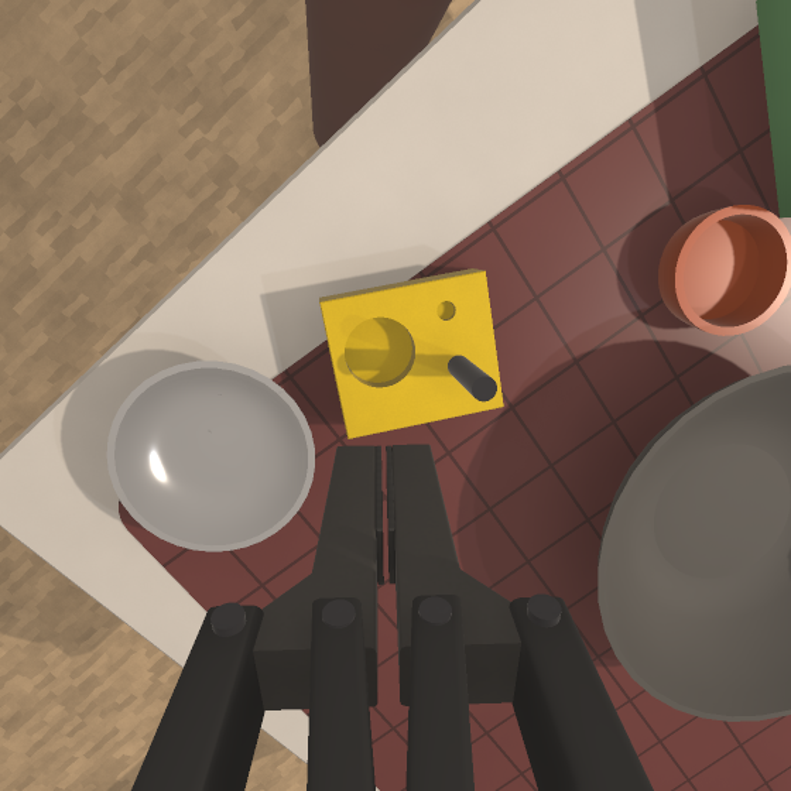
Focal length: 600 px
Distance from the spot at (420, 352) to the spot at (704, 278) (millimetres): 143
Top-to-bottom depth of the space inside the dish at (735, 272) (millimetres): 15
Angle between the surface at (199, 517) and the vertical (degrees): 43
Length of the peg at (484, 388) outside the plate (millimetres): 42
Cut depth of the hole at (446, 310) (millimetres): 4
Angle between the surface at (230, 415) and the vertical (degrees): 90
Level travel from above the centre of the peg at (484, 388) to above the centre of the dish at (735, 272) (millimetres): 132
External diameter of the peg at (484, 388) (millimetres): 9
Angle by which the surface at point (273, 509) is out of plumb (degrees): 34
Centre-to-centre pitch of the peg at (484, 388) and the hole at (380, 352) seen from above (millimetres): 34
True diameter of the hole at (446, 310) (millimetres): 8
